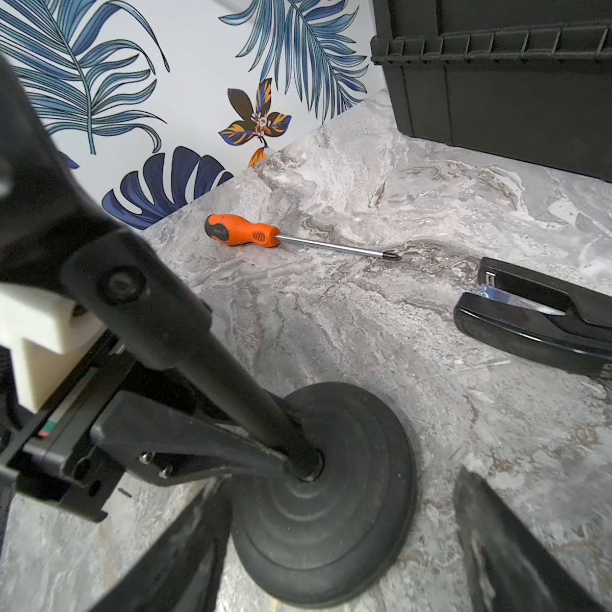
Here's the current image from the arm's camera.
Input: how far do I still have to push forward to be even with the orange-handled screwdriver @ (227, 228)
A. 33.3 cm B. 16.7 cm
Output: A
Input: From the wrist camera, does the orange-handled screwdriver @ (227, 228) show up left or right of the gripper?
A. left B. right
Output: A
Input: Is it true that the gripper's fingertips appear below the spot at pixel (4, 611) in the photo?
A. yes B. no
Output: B
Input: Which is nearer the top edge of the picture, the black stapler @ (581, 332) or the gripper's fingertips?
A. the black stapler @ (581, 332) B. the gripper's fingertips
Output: A
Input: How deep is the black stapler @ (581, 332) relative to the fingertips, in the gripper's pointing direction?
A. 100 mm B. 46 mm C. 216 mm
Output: A
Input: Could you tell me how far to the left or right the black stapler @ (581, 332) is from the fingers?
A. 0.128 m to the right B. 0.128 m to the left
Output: A
